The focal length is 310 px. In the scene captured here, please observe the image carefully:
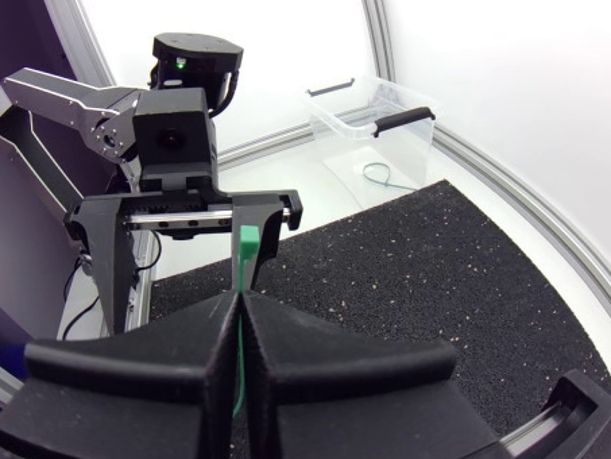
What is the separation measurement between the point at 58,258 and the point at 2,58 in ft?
4.666

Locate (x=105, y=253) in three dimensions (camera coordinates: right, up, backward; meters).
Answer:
(-0.108, -0.014, -0.142)

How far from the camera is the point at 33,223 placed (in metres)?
1.286

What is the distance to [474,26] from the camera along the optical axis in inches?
16.57

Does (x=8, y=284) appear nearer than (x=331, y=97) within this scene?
No

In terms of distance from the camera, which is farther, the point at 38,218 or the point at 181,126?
the point at 38,218

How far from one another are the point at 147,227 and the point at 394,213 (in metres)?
0.427

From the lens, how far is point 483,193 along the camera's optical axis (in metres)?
0.531

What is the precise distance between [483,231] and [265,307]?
0.480 m

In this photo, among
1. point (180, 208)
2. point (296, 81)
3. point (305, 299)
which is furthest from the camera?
point (296, 81)

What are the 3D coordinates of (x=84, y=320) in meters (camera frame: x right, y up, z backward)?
(-0.403, -0.180, -0.447)

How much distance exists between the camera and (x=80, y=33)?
1.436 feet

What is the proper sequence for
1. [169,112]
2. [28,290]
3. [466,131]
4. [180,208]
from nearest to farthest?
[169,112] → [180,208] → [466,131] → [28,290]

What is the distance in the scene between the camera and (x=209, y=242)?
56.6cm

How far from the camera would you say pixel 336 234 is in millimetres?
509

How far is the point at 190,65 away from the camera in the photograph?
0.191 metres

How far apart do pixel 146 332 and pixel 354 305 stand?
372 millimetres

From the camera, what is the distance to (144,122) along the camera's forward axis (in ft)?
0.480

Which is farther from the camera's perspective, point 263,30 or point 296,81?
point 296,81

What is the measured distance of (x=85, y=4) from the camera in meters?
0.425

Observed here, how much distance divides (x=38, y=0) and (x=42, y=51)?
55.9 cm

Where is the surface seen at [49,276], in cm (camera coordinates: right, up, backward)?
(-150.5, -30.9, -134.8)

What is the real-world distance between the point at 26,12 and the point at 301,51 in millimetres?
2392
